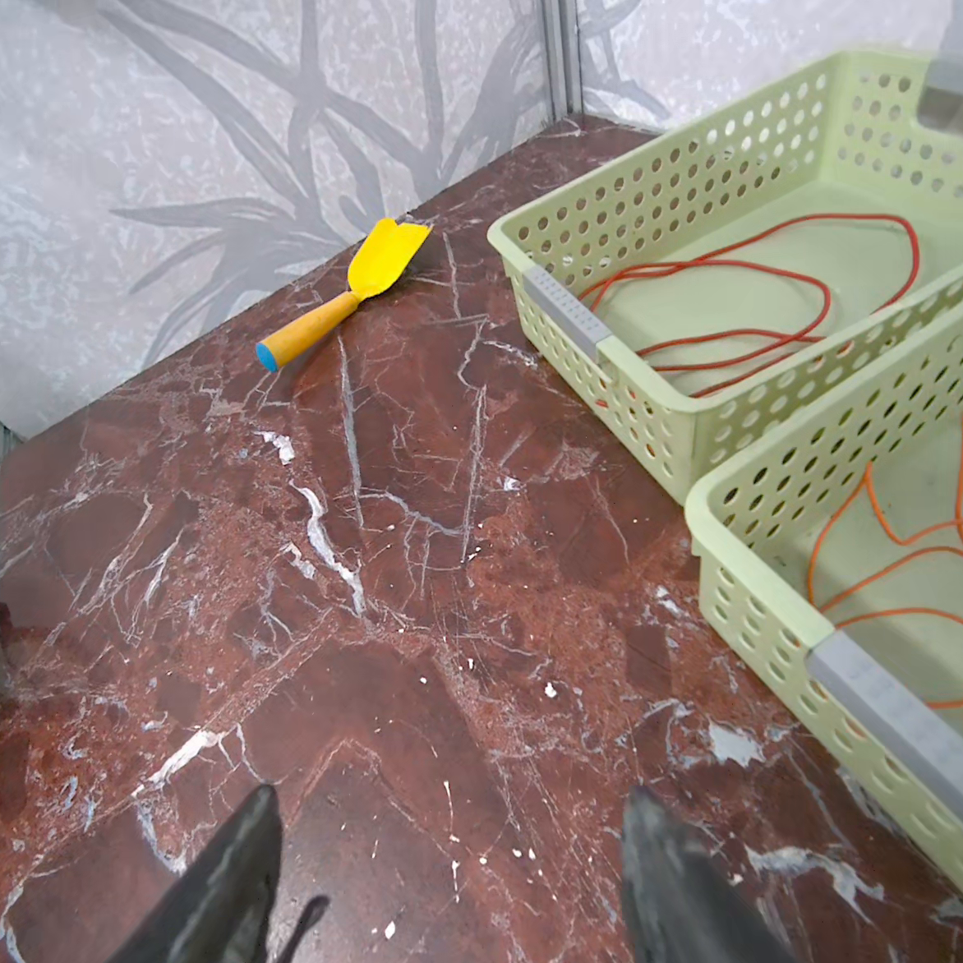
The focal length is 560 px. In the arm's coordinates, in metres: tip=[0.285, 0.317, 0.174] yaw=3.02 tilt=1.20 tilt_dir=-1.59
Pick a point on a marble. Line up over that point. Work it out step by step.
Marble: pixel (352, 577)
Where the gripper would land: (551, 924)
Offset right in the image ≈ -0.098 m
Offset up in the image ≈ 0.163 m
Image right, in the arm's axes = (cos(yaw), sin(yaw)) = (cos(3.02), sin(3.02)) = (-0.993, 0.121)
Image up, in the arm's axes = (-sin(yaw), cos(yaw)) = (-0.121, -0.993)
Move = offset right × image right + offset up × image up = -0.098 × (-0.993, 0.121) + 0.163 × (-0.121, -0.993) = (0.078, -0.174) m
New position = tip + move = (0.285, 0.317) + (0.078, -0.174) = (0.363, 0.143) m
Length of the move = √(0.078² + (-0.174)²) = 0.191 m
Lined up already (within 0.02 m)? 0.191 ≥ 0.02, so no
